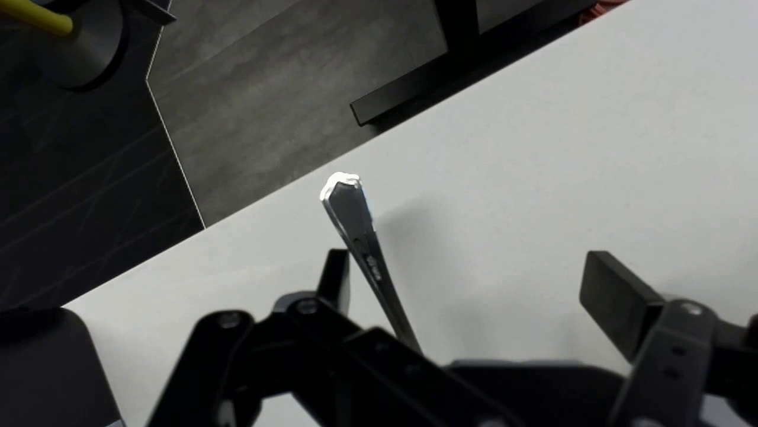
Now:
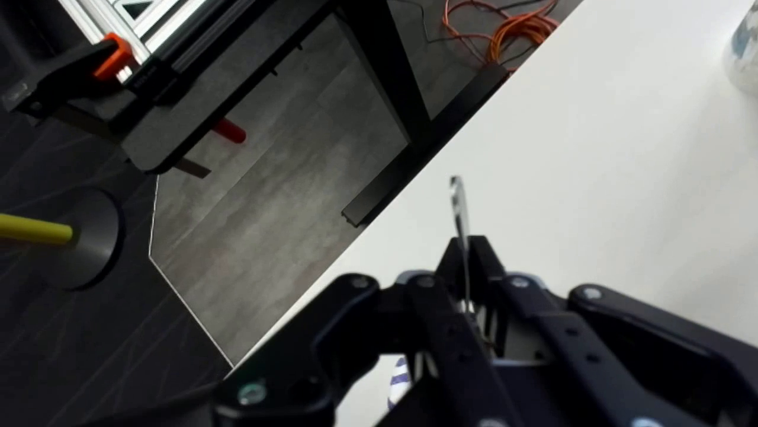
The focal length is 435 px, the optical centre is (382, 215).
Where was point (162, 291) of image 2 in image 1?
[152, 121]
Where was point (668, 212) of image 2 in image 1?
hidden
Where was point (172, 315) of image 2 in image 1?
[156, 149]
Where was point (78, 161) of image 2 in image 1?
out of view
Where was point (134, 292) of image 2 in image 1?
[124, 112]
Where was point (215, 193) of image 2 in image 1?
[228, 34]
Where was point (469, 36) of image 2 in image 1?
out of view
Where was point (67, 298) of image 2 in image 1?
[59, 95]
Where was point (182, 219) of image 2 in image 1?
[188, 51]
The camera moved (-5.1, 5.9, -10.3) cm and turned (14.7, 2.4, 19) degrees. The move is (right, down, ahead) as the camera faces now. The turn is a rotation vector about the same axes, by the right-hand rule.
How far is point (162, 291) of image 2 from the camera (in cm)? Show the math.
Same point in image 1: (152, 121)
Lens distortion: small
Without the rotation = (152, 121) rotated by (-14.7, -2.4, -19) degrees = (128, 316)
Parallax in x = 128 - 162 = -34 px
Pixels from centre = 128 - 382 = -254 px
Depth = (focal length * move right - pixels from centre * move ahead) / parallax = (435 * (-5.1) - (-254) * (-10.3)) / (-34) = (-2218.5 - 2616.2) / (-34) = -4834.7 / (-34) = 142.2 cm
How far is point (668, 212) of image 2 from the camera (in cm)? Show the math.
Same point in image 1: hidden, so can't triangulate
Depth ≈ 28.4 cm
